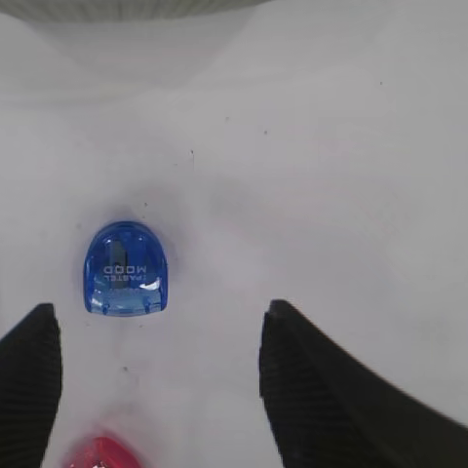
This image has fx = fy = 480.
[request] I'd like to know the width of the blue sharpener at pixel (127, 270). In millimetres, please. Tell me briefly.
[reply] That'd be about 35 millimeters.
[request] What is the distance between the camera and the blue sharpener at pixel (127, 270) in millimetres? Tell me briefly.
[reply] Maybe 200 millimeters.
